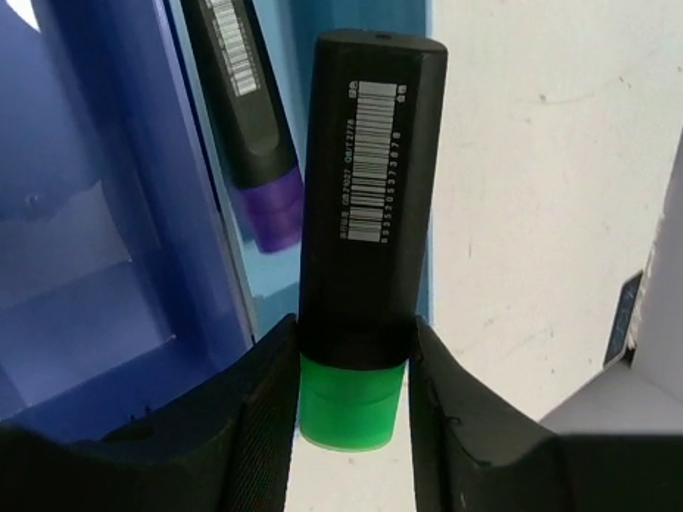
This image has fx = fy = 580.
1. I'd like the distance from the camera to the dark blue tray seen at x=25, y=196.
19.1 centimetres or so.
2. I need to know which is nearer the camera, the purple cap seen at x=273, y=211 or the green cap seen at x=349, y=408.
Closer: the green cap
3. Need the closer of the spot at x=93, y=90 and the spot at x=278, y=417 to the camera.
Pretty sure it's the spot at x=278, y=417.
